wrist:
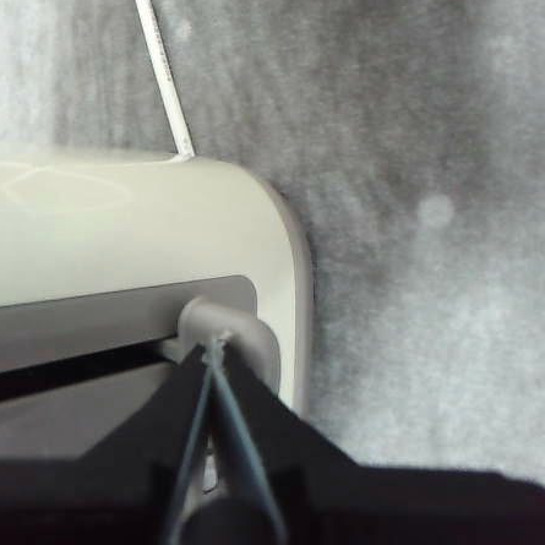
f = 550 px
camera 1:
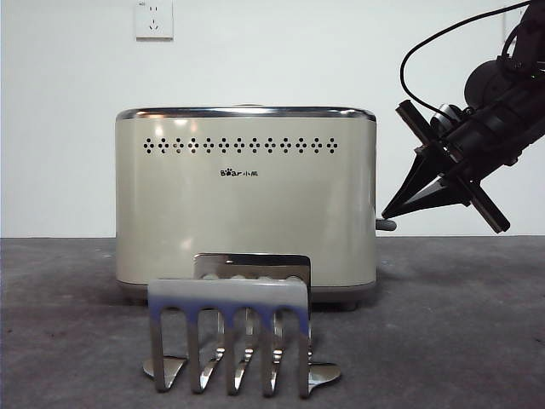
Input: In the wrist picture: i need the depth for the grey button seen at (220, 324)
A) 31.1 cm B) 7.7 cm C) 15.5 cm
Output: C
